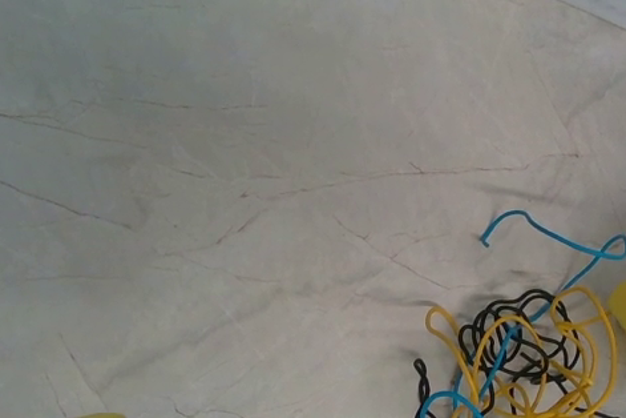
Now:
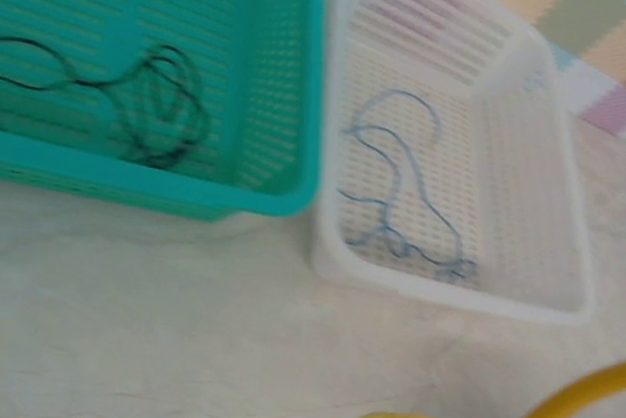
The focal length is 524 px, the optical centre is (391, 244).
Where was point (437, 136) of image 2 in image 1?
out of view
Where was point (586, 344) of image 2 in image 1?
out of view
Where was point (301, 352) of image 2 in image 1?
[361, 69]
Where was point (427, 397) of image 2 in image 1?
[567, 171]
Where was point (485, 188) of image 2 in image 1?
out of view
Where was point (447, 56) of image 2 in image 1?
out of view
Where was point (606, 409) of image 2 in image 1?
out of view
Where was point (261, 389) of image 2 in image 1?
[288, 130]
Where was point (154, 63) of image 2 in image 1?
out of view
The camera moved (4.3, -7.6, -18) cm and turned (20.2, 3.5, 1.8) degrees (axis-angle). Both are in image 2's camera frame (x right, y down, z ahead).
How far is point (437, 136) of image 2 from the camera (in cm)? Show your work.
Same point in image 1: out of view, so can't triangulate
Depth by eye ≈ 56.9 cm
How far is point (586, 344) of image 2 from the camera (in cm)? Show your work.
Same point in image 1: out of view, so can't triangulate
Depth by eye ≈ 58.6 cm
